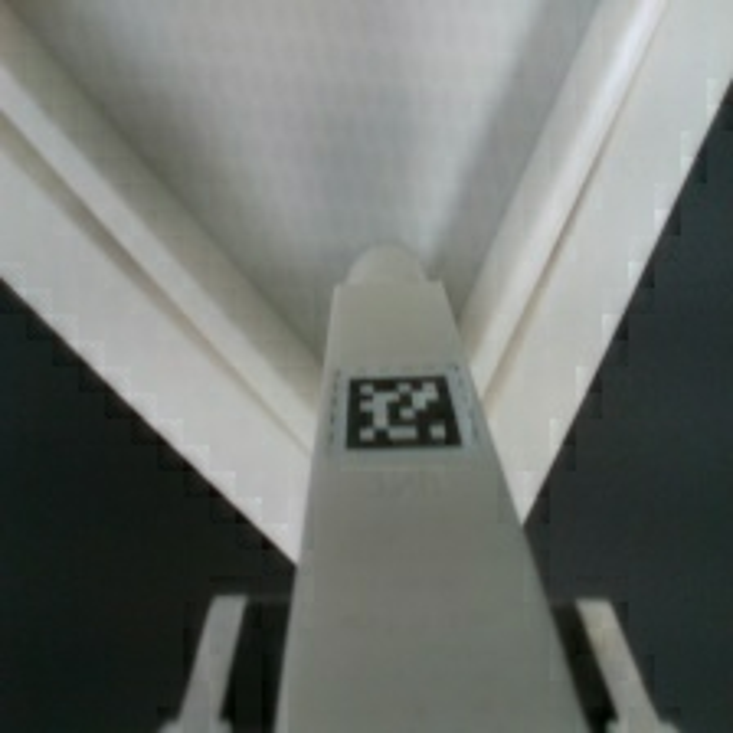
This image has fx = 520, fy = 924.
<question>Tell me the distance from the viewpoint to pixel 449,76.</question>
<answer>From the viewpoint of this photo, pixel 449,76 is 157 mm away.</answer>
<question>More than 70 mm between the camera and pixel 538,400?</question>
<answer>yes</answer>
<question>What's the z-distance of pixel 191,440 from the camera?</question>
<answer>Looking through the camera, pixel 191,440 is about 151 mm away.</answer>
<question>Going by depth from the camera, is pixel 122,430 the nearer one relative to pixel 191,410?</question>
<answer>no</answer>
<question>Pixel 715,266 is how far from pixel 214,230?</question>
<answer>Pixel 715,266 lies at a distance from pixel 214,230 of about 162 mm.</answer>
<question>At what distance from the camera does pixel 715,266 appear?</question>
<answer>The distance between the lens and pixel 715,266 is 168 mm.</answer>
